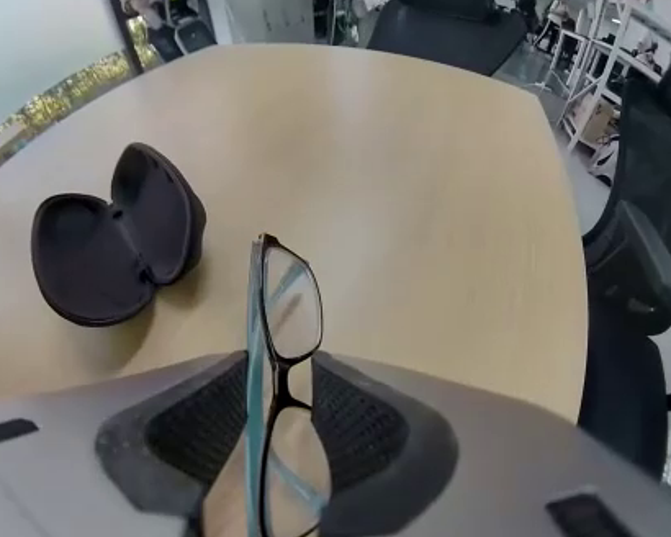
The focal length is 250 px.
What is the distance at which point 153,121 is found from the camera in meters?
0.281

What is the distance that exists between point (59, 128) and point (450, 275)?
81.0 centimetres

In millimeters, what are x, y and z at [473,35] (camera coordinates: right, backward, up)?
(383, -436, 549)

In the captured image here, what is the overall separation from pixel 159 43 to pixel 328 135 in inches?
74.93

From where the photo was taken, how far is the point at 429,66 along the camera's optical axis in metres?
0.418

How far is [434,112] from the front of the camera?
1.003ft

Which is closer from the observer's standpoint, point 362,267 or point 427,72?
point 362,267

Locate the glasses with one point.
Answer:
(282, 359)

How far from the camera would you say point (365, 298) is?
6.42 inches

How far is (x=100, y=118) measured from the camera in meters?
0.302

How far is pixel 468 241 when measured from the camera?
19.3 cm

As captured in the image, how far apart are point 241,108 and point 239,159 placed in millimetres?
139

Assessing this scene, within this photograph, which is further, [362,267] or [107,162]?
[107,162]

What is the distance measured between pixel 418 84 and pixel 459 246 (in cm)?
34.4

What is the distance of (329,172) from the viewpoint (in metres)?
0.224

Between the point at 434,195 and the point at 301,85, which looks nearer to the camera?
the point at 434,195

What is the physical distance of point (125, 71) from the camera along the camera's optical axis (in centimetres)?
116.3

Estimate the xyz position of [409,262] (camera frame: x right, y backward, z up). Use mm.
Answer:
(53, -179, 3)
